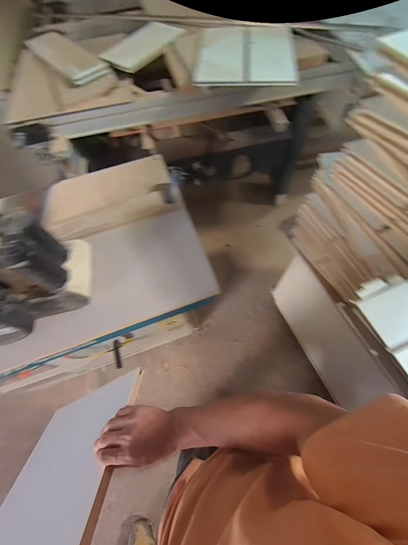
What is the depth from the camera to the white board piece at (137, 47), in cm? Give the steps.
Opposite edges: (113, 67), (175, 26)
True size across the line of sight ≈ 30.4 cm
Size in pixels = √((175 - 113)² + (67 - 26)²) = 74 px
Focal length ≈ 230 px
Depth = focal length · true size / size in pixels = 230 · 30.4 / 74 = 94.5 cm
